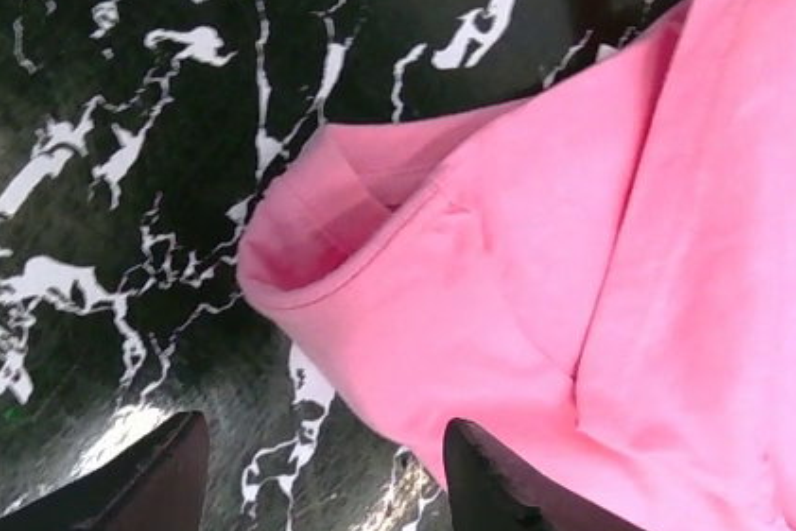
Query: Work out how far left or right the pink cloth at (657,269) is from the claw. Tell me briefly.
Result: My estimate is 11.3 centimeters to the right.
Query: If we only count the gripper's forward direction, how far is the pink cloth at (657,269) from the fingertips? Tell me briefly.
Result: Something like 10.4 centimeters.
